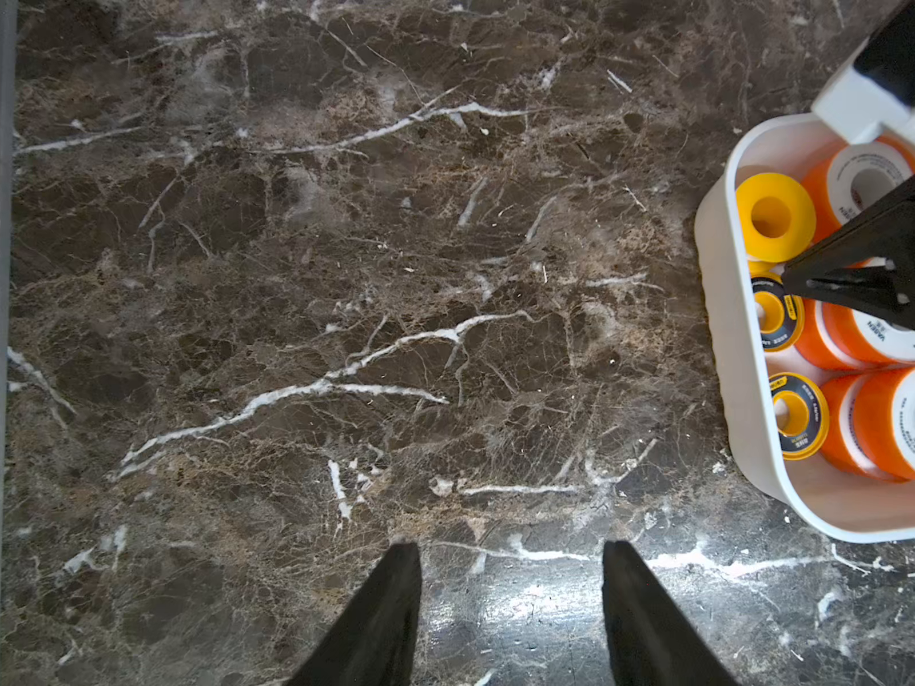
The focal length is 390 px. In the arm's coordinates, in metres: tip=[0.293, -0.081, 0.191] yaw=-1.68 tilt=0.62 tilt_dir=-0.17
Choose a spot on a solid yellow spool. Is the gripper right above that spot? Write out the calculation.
Solid yellow spool: at (774, 201)
Going straight down, the gripper lands at: (498, 458)
Gap right in the image ≈ 0.189 m
Gap up in the image ≈ 0.164 m
Image right, in the arm's axes = (cos(yaw), sin(yaw)) = (cos(-1.68), sin(-1.68)) = (-0.109, -0.994)
Image up, in the arm's axes = (-sin(yaw), cos(yaw)) = (0.994, -0.109)
Move = gap right × image right + gap up × image up = 0.189 × (-0.109, -0.994) + 0.164 × (0.994, -0.109) = (0.142, -0.206) m
Goal = tip + move = (0.293, -0.081) + (0.142, -0.206) = (0.435, -0.287) m
Length of the move = √(0.142² + (-0.206)²) = 0.250 m
Lined up (within 0.02 m)? 0.250 ≥ 0.02, so no
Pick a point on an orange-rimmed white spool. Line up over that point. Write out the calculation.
Orange-rimmed white spool: at (842, 451)
Going straight down, the gripper lands at: (498, 458)
Gap right in the image ≈ 0.237 m
Gap up in the image ≈ 0.005 m
Image right, in the arm's axes = (cos(yaw), sin(yaw)) = (cos(-1.68), sin(-1.68)) = (-0.109, -0.994)
Image up, in the arm's axes = (-sin(yaw), cos(yaw)) = (0.994, -0.109)
Move = gap right × image right + gap up × image up = 0.237 × (-0.109, -0.994) + 0.005 × (0.994, -0.109) = (-0.021, -0.236) m
Goal = tip + move = (0.293, -0.081) + (-0.021, -0.236) = (0.272, -0.317) m
Length of the move = √((-0.021)² + (-0.236)²) = 0.237 m
Lined up before the move (within 0.02 m)? 0.237 ≥ 0.02, so no
